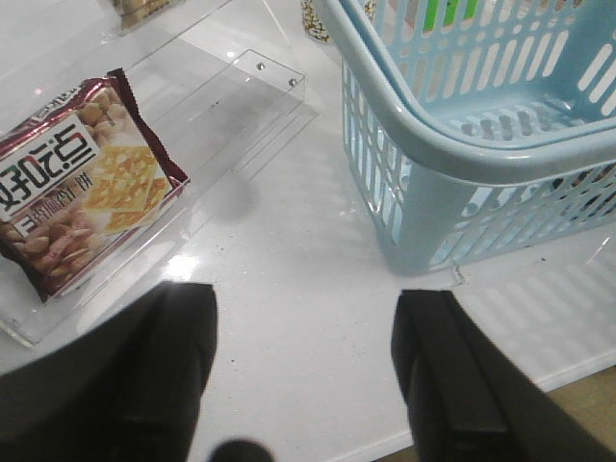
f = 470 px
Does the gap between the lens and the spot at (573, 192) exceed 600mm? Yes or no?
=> No.
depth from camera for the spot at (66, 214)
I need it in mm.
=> 347mm.
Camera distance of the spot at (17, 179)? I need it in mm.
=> 313mm.
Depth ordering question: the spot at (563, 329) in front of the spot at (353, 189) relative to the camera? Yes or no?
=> Yes.
